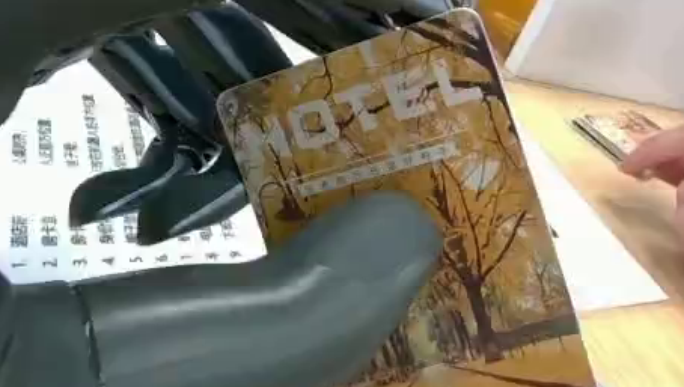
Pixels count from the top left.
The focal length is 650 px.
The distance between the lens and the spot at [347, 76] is 129 millimeters.
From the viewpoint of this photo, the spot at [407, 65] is 125 millimeters away.
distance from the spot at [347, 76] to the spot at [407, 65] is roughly 12 millimeters
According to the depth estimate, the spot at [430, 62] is 124 millimeters from the camera.
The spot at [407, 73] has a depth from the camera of 126 millimeters.
